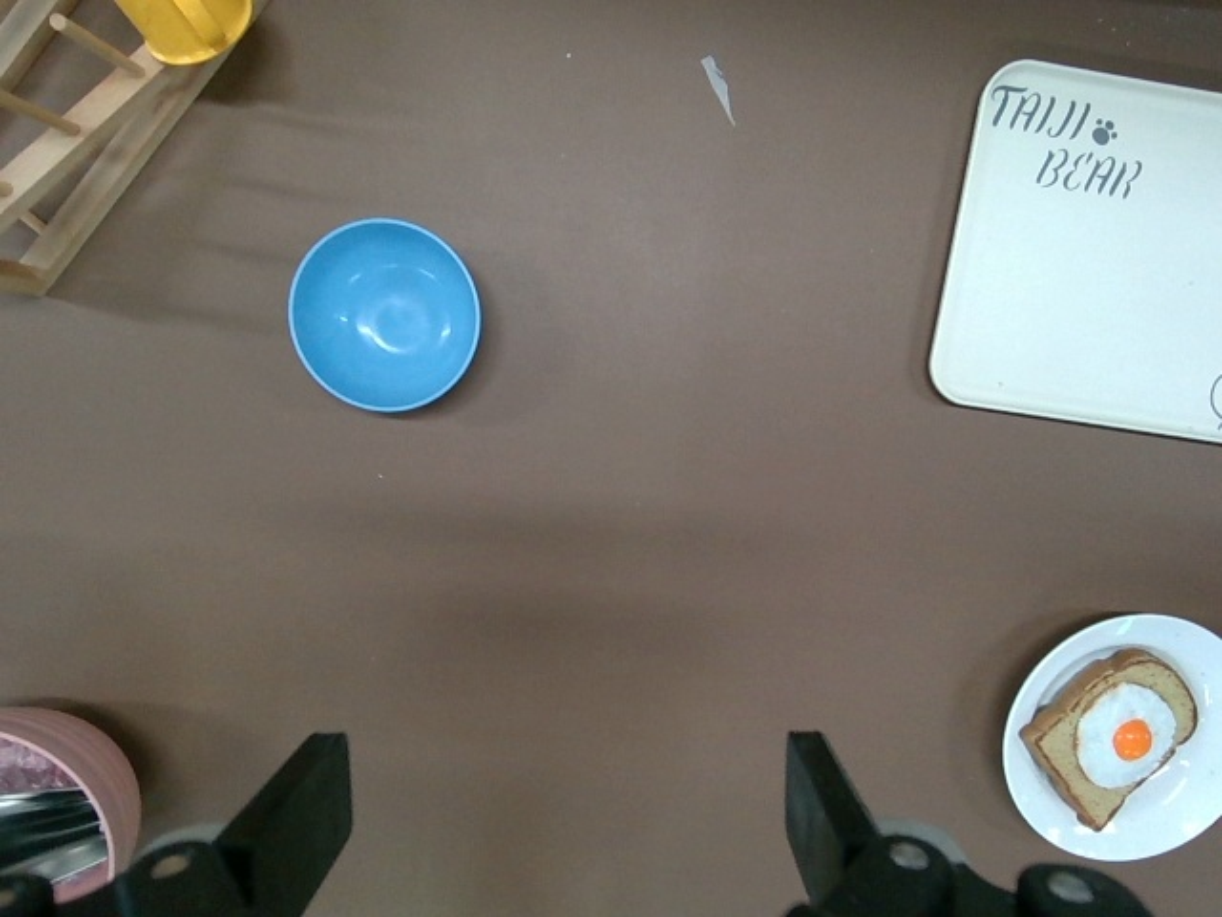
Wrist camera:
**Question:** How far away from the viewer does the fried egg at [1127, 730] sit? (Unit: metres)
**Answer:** 0.617 m

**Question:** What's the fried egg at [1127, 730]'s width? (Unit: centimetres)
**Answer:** 8.9 cm

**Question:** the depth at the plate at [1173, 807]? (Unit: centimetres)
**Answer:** 64.6 cm

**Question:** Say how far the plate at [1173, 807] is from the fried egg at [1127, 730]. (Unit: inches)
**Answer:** 4.0 in

